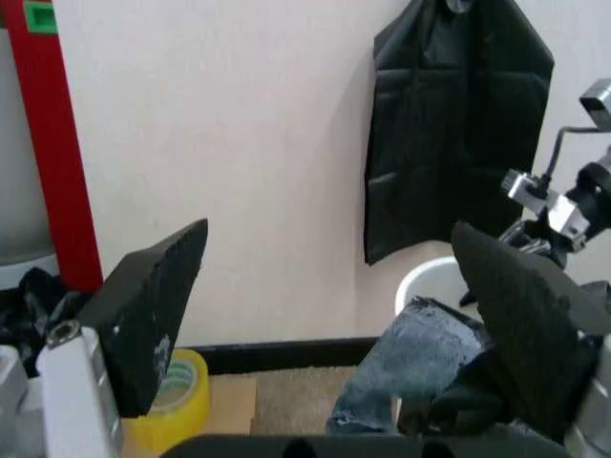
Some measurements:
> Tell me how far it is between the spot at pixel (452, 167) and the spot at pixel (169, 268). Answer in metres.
0.545 m.
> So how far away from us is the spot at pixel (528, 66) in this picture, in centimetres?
47.4 cm.
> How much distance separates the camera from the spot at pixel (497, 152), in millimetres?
516 mm.
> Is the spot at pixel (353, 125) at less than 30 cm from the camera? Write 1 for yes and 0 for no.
0
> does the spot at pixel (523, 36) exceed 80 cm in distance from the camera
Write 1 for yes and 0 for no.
0
